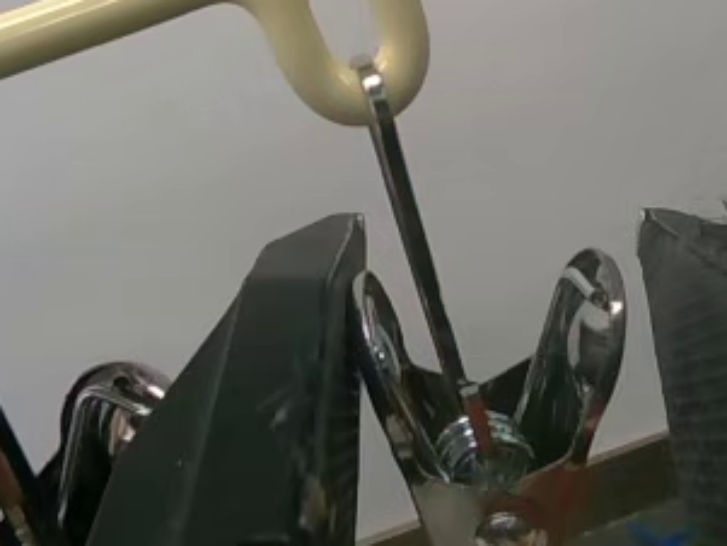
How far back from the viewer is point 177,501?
0.067 metres

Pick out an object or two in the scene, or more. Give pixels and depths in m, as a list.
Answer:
- metal clip [484,484]: 0.095 m

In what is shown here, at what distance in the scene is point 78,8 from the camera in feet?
0.321

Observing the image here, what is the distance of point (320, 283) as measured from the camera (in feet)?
0.284

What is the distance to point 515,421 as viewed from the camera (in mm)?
106

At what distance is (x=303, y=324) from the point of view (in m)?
0.080

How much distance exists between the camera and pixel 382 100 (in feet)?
0.359

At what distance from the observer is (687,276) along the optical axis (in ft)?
0.287

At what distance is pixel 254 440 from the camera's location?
6.9 centimetres
